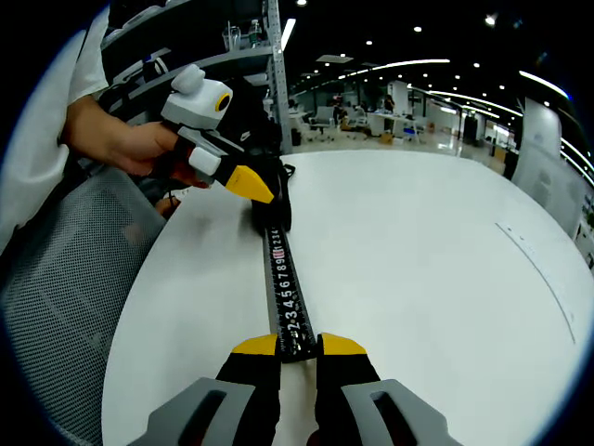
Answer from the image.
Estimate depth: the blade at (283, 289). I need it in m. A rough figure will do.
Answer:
0.14
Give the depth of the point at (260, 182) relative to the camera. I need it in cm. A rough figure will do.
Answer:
20
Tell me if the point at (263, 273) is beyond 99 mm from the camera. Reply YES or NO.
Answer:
YES
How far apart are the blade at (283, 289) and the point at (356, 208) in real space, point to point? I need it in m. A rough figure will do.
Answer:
0.20
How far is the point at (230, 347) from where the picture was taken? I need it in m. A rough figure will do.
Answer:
0.13
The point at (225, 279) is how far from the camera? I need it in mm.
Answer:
192
